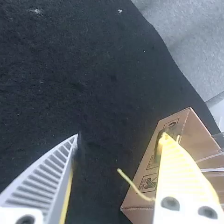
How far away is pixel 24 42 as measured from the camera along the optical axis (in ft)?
0.63

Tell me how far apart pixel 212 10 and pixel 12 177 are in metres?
0.48

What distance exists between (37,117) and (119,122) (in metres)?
0.10

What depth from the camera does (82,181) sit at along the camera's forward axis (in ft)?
0.61

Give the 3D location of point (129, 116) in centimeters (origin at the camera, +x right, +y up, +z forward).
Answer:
(2.1, -0.5, 26.1)

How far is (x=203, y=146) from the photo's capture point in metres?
0.26

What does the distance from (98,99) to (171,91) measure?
0.562 ft

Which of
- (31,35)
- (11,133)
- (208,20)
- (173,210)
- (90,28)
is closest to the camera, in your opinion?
(173,210)

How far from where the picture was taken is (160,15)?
1.557ft

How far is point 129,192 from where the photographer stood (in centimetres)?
21.5

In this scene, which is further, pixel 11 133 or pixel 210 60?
pixel 210 60

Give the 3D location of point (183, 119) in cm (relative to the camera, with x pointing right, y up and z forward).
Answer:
(8.7, -0.9, 26.2)

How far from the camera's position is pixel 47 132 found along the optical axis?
17.7 cm

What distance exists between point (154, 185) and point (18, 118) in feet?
0.44

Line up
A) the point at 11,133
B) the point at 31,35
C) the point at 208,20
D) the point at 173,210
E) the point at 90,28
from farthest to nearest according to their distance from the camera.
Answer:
the point at 208,20, the point at 90,28, the point at 31,35, the point at 11,133, the point at 173,210

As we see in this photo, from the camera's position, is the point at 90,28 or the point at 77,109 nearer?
the point at 77,109

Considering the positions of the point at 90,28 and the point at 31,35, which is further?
the point at 90,28

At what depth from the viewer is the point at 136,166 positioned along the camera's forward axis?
0.24 m

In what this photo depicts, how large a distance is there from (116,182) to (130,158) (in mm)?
35

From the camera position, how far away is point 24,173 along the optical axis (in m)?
0.09

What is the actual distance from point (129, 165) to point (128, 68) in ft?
0.45

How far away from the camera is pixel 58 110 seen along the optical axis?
19.2 centimetres

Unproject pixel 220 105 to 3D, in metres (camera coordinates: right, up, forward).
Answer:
(0.292, 0.018, 0.582)
